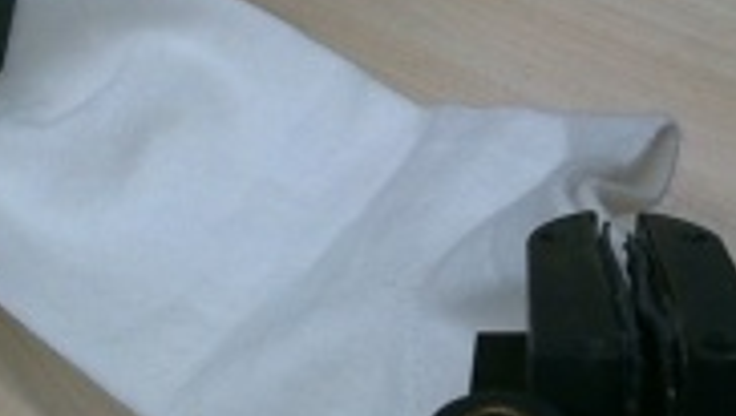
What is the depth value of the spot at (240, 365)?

approx. 179 mm

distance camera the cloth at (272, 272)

approx. 189 mm

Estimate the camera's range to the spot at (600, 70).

approx. 198 mm

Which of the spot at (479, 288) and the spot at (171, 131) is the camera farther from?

the spot at (171, 131)

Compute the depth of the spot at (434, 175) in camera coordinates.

approx. 183 mm

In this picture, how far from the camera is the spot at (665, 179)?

approx. 167 mm

